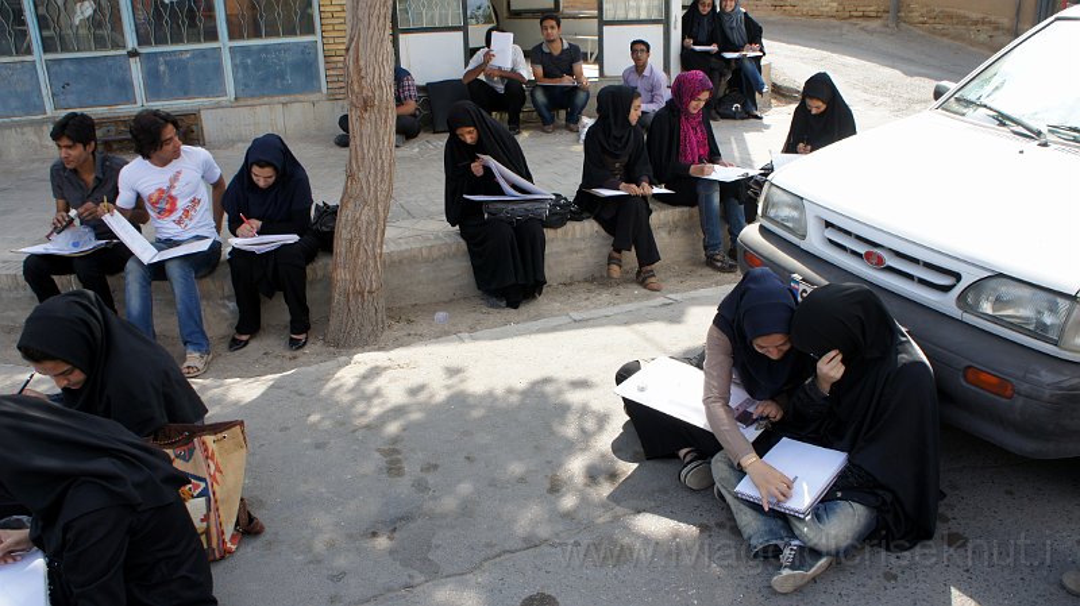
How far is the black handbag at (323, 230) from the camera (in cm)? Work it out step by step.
Opposite edges: (327, 202), (320, 250)
Actual size ≈ 33.9 cm
Size in pixels = √((327 - 320)² + (250 - 202)²) = 49 px
Focal length ≈ 900 px
Distance = focal length × actual size / size in pixels = 900 × 33.9 / 49 = 622.7 cm
